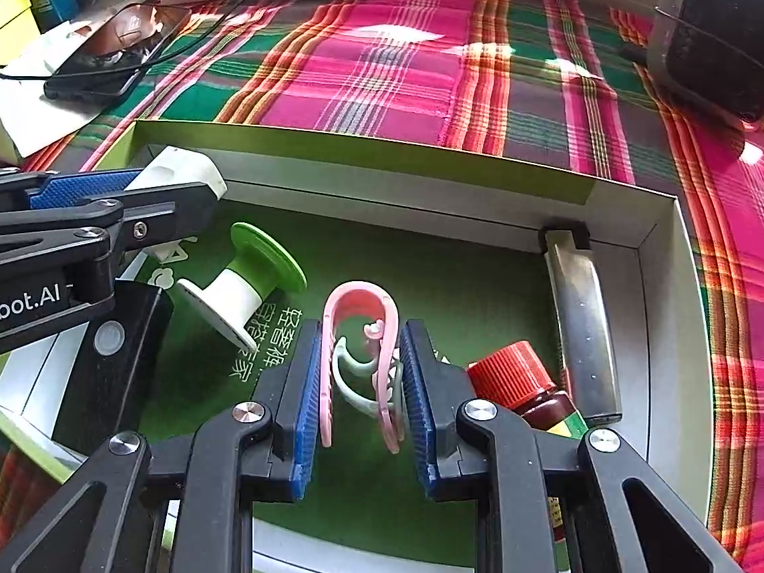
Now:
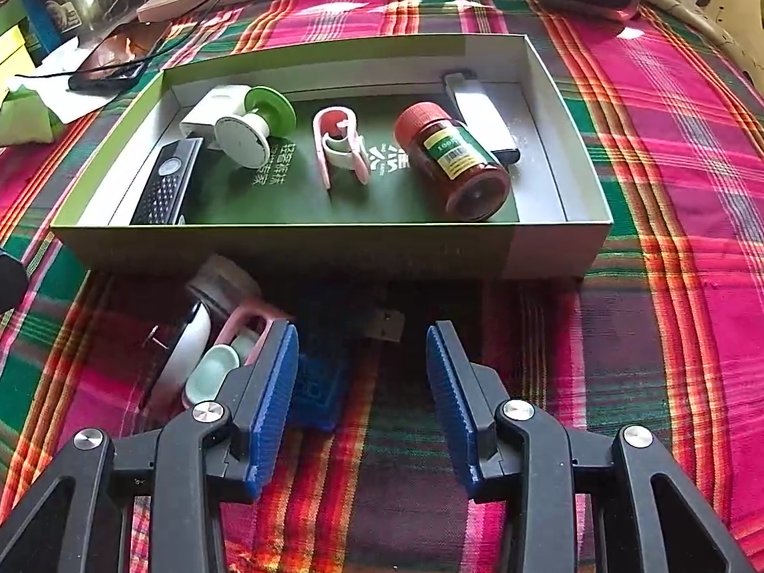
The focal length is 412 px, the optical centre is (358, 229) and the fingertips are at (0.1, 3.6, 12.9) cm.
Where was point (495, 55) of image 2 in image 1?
[626, 213]
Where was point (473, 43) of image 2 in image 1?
[601, 192]
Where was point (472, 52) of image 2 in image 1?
[596, 203]
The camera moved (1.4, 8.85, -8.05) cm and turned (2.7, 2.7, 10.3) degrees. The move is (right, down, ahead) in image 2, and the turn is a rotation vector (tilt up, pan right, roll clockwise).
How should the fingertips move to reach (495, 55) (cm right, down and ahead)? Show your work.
In image 1: (626, 213)
Lens distortion: too large to triangulate
Depth ≈ 22.6 cm
Right of the camera ≈ 8.4 cm
Down from the camera ≈ -10.7 cm
Offset = (right, down, depth) − fingertips = (8.4, -10.7, 22.6) − (0.1, 3.6, 12.9) = (8.3, -14.3, 9.7) cm
Would closing now pinch that exact spot? no
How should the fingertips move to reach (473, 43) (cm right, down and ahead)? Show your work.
In image 1: (601, 192)
Lens distortion: too large to triangulate
Depth ≈ 22.3 cm
Right of the camera ≈ 6.9 cm
Down from the camera ≈ -11.2 cm
Offset = (right, down, depth) − fingertips = (6.9, -11.2, 22.3) − (0.1, 3.6, 12.9) = (6.8, -14.8, 9.4) cm
Would closing now pinch that exact spot? no
